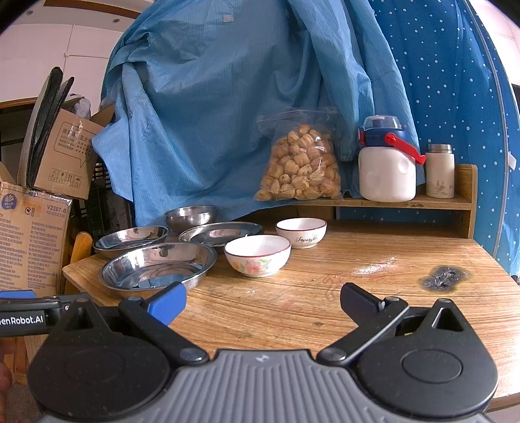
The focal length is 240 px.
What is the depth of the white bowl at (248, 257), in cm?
30.6
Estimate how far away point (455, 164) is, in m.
0.401
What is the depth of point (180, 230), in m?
0.505
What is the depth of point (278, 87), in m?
0.499
